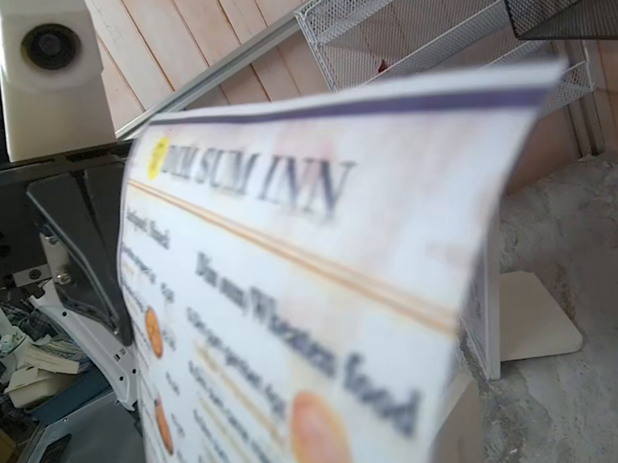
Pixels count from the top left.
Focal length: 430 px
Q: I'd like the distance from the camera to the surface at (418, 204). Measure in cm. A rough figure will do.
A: Roughly 5cm.
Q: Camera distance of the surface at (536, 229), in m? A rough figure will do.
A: Maybe 0.69m.
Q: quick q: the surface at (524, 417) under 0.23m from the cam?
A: No.
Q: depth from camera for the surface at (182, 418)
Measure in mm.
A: Its depth is about 103mm.
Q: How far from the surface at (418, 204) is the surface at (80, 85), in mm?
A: About 182mm, straight-line.
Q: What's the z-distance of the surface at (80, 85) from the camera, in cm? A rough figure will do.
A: Estimated at 18cm.
